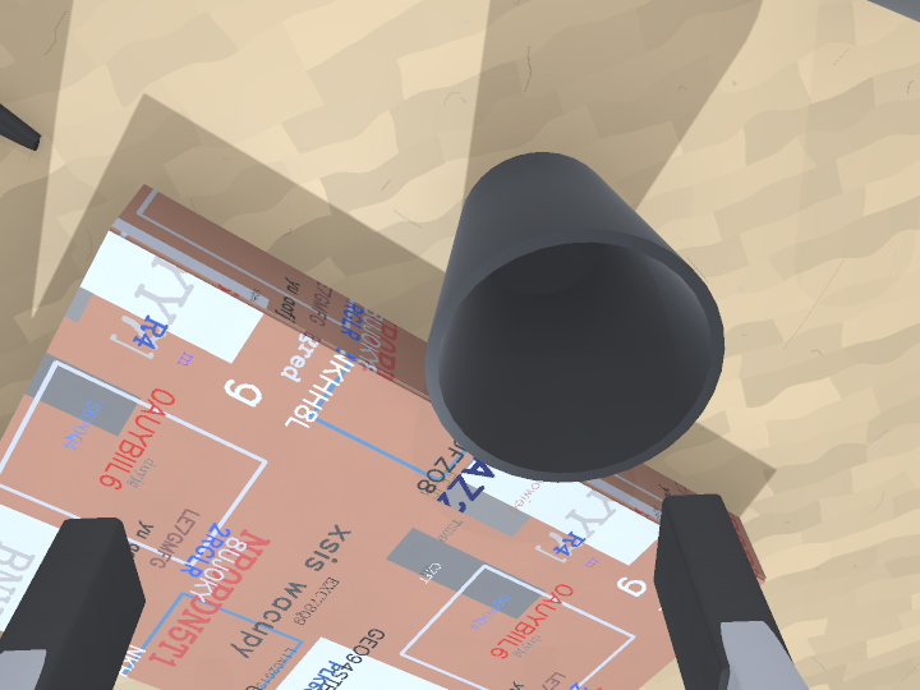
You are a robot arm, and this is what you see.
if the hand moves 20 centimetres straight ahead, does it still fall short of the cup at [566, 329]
no
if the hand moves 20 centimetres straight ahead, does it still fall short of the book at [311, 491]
no
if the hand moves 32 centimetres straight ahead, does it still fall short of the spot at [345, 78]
no
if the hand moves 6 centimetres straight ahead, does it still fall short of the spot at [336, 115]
yes
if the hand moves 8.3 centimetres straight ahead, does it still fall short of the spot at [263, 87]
yes
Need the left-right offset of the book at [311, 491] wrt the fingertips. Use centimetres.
3.4 centimetres left
